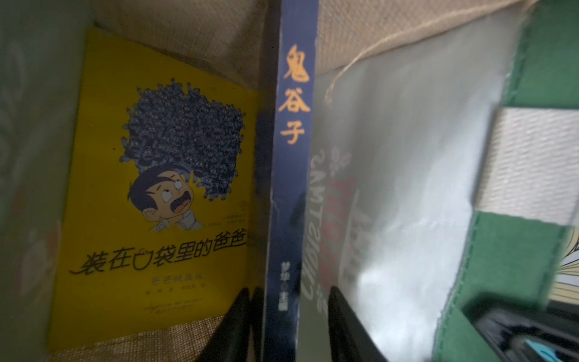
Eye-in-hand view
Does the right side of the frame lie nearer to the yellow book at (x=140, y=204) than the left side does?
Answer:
no
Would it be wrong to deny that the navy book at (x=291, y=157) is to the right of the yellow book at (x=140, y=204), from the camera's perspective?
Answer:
yes
